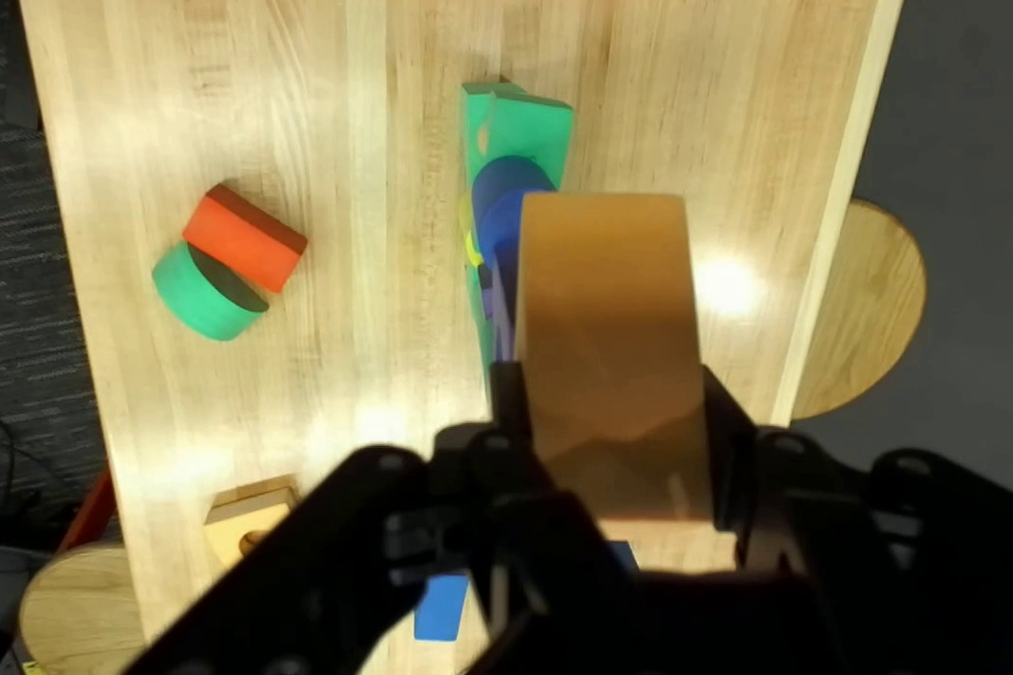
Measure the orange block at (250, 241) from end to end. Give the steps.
Actual span ≈ 7.5 cm
Edge pixels: (196, 208), (293, 268)
Span in the image = √((293 - 196)² + (268 - 208)²) = 114 px
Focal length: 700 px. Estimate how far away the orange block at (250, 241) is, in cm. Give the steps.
Distance from the camera = focal length × actual span / span in the image = 700 × 7.5 / 114 = 46.1 cm
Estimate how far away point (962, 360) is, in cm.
172.4
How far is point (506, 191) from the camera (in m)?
0.273
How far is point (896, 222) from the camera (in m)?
0.951
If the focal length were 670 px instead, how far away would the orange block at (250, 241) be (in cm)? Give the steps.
Distance from the camera = focal length × actual span / span in the image = 670 × 7.5 / 114 = 44.1 cm
